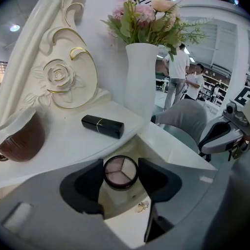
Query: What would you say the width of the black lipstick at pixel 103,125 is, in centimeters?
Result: Somewhere near 2.4 cm.
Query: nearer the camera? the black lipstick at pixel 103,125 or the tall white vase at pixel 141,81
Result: Pretty sure it's the black lipstick.
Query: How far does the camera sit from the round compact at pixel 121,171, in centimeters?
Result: 8.5 cm, roughly.
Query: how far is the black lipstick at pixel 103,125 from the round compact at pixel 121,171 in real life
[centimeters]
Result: Roughly 6.8 cm in a straight line.
